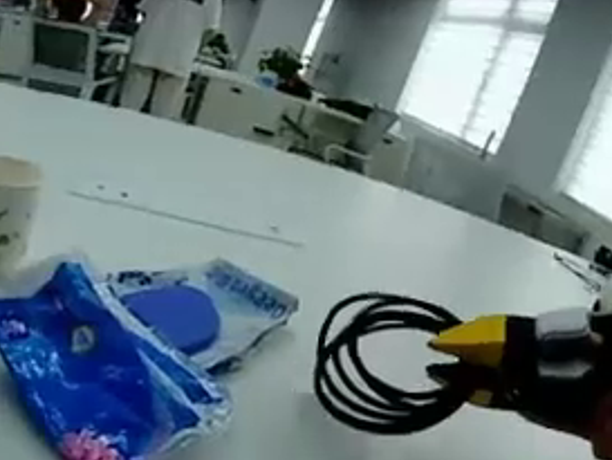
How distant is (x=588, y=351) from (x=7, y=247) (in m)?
0.40

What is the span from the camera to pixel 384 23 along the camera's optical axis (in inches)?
217.59

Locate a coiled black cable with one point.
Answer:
(368, 357)

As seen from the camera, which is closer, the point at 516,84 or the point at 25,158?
the point at 25,158

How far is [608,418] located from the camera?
0.22 meters

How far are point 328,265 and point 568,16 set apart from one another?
3320 millimetres

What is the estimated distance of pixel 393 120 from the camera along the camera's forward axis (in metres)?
3.31

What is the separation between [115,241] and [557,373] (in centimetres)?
39.6

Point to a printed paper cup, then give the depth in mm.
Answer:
(1,214), 289 mm

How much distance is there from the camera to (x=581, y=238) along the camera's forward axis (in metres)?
2.35

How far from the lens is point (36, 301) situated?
24.7 centimetres

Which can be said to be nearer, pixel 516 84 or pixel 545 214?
pixel 545 214

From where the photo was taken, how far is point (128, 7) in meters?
2.86

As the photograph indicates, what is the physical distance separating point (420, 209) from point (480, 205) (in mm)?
810

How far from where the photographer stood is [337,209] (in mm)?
834

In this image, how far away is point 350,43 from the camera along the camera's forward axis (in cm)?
609.1

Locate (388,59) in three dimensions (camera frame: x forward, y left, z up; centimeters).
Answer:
(524.2, -95.6, 201.0)

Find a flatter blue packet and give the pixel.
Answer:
[189,308]

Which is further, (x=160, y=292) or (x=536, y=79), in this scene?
(x=536, y=79)

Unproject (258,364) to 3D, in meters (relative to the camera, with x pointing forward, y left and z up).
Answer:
(0.343, 0.035, -0.100)

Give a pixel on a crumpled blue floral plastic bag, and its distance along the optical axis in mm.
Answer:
[90,380], 232 mm
